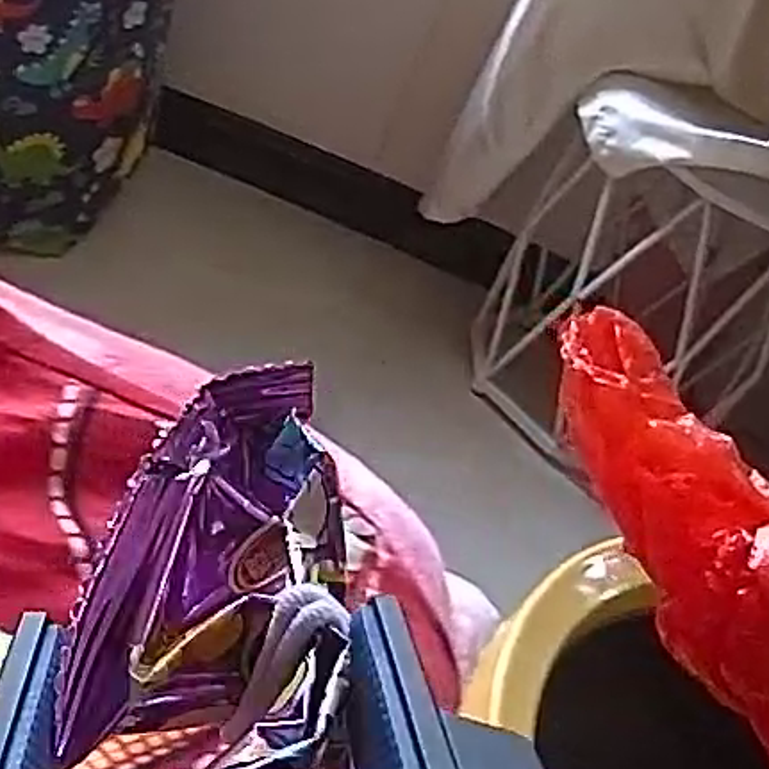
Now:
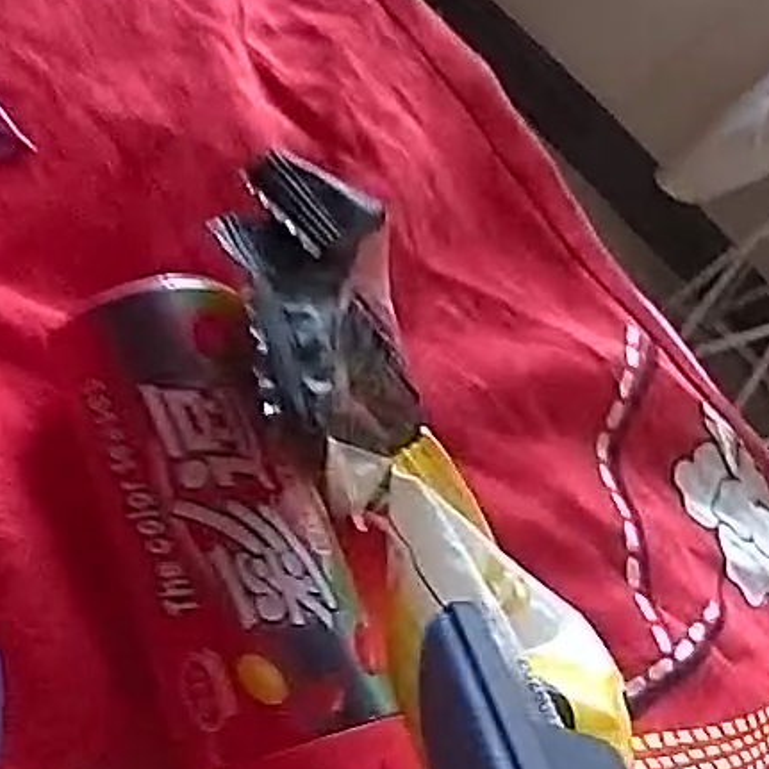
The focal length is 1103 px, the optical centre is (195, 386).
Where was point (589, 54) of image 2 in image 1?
[325, 122]
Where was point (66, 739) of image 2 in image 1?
out of view
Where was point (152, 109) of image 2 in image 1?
out of view
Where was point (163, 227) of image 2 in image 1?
out of view
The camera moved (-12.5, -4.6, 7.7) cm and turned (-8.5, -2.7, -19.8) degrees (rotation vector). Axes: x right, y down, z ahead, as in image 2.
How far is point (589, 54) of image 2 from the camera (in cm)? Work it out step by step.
Same point in image 1: (325, 122)
Lens distortion: too large to triangulate
Estimated depth ≈ 136.6 cm
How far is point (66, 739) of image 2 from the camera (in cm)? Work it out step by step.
Same point in image 1: out of view, so can't triangulate
Estimated depth ≈ 15.2 cm
